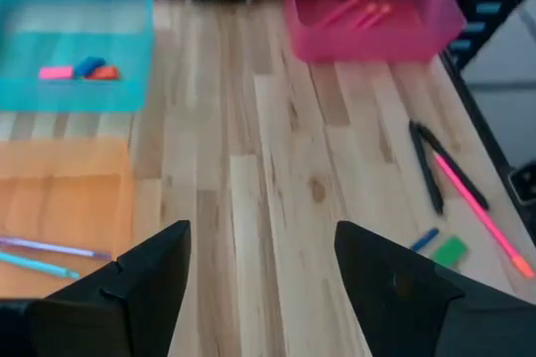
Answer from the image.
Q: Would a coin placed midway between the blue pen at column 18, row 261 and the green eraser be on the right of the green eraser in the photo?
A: No
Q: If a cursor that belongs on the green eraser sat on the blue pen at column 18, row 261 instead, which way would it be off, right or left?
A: Left
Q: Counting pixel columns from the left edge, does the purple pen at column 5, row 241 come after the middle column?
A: No
